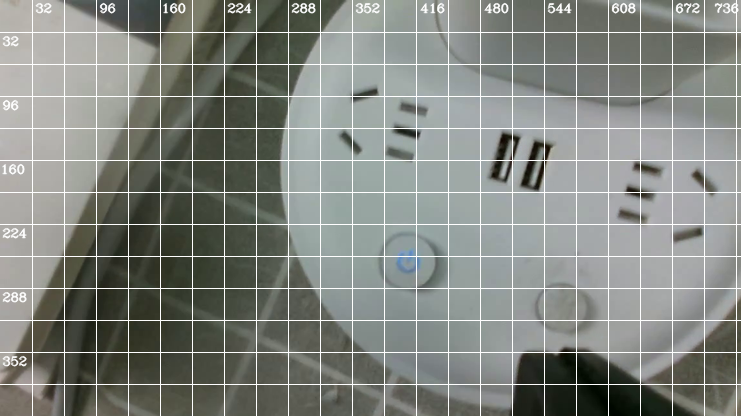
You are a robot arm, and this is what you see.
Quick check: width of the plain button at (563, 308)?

1.4 cm

